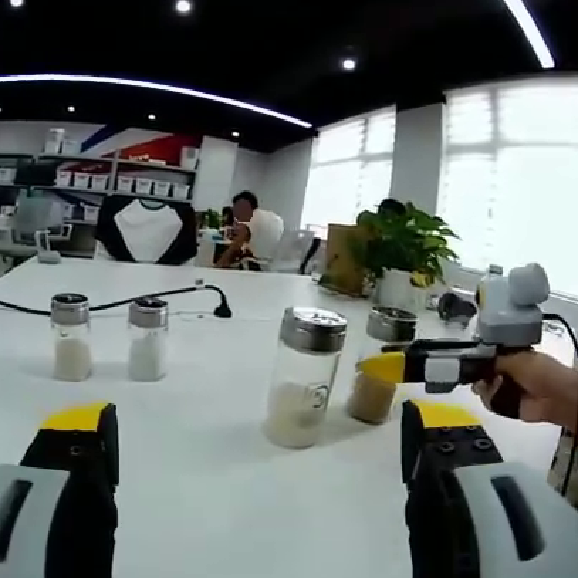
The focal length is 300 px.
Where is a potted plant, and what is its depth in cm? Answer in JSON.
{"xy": [399, 250], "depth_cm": 90.3}
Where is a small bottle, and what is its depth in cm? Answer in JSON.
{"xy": [71, 327], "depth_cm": 25.4}
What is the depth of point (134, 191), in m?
4.43
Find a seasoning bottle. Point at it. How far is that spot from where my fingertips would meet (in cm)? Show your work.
Where the fingertips would meet: pixel (257, 390), depth ≈ 12.4 cm
Seasoning bottle: pixel (314, 331), depth ≈ 21.9 cm
Ahead = object depth - fingertip depth = 21.9 - 12.4 = 9.5 cm
Right of the fingertips ≈ 4.1 cm
Down from the fingertips ≈ -0.8 cm
Total distance = √(ahead² + right² + down²) = √(9.5² + 4.1² + (-0.8)²) = 10.4 cm
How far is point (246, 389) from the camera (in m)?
0.33
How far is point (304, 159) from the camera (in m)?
4.50
